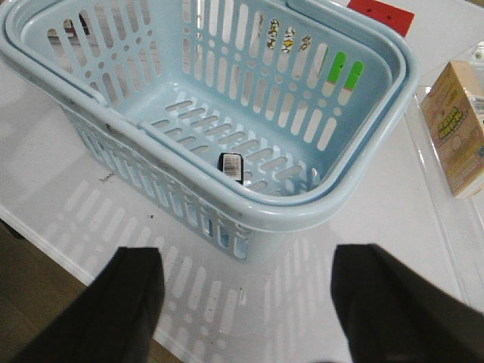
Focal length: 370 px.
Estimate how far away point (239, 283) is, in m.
0.386
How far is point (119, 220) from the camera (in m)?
0.413
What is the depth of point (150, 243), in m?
0.403
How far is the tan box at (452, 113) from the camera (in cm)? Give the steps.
Real span ≈ 16.5 cm
Edges: (452, 61), (452, 193)
Span in pixels = 193 - 61 = 132 px
Depth = focal length · real span / span in pixels = 370 · 16.5 / 132 = 46.2 cm
